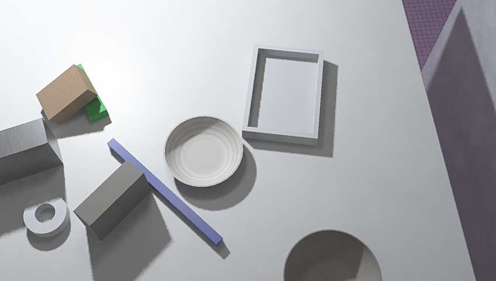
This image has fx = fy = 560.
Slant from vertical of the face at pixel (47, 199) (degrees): 90 degrees
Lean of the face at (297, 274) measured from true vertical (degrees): 41 degrees
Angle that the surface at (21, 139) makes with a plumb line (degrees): 90 degrees
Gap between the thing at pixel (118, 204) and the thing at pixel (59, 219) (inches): 1.2 inches
